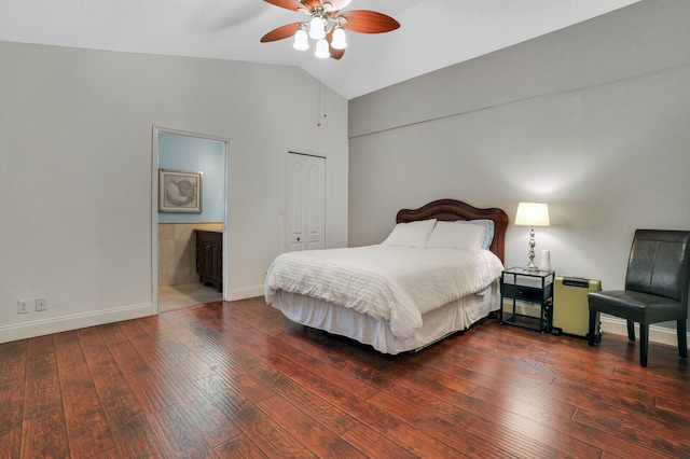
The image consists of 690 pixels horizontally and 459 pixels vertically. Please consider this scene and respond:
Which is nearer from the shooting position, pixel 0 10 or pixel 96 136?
pixel 0 10

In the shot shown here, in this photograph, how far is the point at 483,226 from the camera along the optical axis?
383cm

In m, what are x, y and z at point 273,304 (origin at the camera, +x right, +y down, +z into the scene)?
(-0.73, 0.76, 3.38)

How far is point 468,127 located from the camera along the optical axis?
4.20 meters

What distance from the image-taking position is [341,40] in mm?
2592

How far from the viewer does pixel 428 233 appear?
13.3 feet

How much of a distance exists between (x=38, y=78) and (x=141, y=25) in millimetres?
1049

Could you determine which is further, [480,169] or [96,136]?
[480,169]

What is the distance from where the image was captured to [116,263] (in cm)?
349

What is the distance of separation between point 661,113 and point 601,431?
2.81 meters

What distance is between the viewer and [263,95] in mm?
4602

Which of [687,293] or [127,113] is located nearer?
[687,293]

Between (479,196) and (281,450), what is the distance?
139 inches

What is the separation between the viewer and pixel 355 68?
4.76 metres

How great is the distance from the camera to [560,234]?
11.5 ft

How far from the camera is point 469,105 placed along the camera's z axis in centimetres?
415

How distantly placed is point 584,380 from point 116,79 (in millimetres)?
4878

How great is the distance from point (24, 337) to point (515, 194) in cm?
509

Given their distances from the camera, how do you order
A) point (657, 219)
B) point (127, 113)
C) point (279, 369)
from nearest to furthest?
point (279, 369) < point (657, 219) < point (127, 113)

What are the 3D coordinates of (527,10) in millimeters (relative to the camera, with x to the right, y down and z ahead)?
(1775, -2131, 3240)

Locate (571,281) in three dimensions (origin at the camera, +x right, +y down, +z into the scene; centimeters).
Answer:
(212, 49, 312)

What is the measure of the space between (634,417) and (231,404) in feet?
7.45

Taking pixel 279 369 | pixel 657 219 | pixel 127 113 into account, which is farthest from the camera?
pixel 127 113
